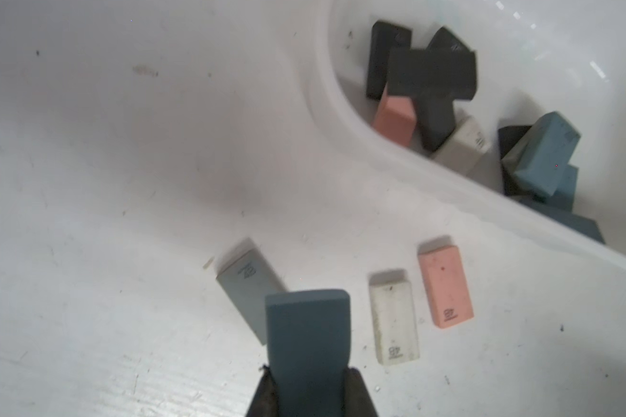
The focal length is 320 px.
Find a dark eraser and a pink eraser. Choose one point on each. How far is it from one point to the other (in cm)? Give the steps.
Dark eraser: pixel (425, 72), depth: about 16.8 cm
Pink eraser: pixel (441, 262), depth: about 20.1 cm
Offset in the image plane: about 10.1 cm
Depth offset = 20.1 - 16.8 = 3.3 cm
Distance = sqrt(offset in the image plane^2 + depth offset^2) = sqrt(10.1^2 + 3.3^2) = 10.6 cm
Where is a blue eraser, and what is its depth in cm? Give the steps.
Pixel: (536, 161)
Edges: (519, 185), (573, 127)
Size in pixels = sqrt((573 - 519)^2 + (185 - 127)^2) = 79 px
Real size: about 4.8 cm
Distance from the camera = focal length * real size / size in pixels = 320 * 4.8 / 79 = 19.4 cm
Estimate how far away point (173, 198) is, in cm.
18.0
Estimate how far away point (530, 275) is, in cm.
22.5
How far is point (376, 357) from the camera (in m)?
0.199
